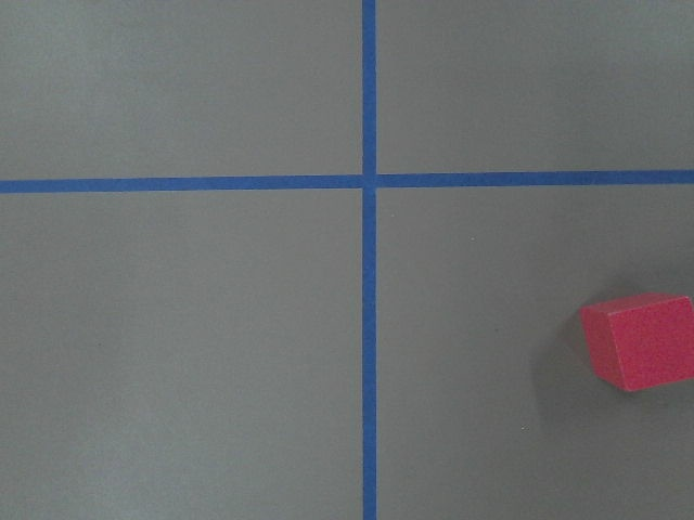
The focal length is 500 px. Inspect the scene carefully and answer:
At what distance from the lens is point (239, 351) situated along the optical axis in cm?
37.9

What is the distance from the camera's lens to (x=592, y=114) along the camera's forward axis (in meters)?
0.360

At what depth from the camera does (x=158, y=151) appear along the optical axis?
385 mm

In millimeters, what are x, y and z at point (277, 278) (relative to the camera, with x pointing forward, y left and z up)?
(377, 52, -13)

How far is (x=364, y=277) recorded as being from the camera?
372mm

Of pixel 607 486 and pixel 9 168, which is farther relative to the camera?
pixel 9 168

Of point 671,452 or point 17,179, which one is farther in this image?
point 17,179

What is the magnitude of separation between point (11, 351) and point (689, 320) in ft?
1.579

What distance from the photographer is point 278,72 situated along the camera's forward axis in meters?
0.378

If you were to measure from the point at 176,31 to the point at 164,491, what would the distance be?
35.2 cm

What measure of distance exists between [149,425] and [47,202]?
0.191 m

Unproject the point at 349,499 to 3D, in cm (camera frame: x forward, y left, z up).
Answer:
(37.1, -0.2, -17.6)

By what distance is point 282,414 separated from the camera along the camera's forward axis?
376mm

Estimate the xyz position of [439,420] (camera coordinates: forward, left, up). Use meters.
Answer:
(0.367, -0.068, -0.116)

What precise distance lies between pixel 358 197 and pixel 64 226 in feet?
0.753

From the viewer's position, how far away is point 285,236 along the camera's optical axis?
377 mm

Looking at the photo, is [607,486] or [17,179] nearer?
[607,486]

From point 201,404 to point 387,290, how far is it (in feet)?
0.542

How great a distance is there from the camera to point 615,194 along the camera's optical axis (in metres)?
0.358

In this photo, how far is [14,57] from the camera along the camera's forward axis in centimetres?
39.5

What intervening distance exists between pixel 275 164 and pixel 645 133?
0.267m
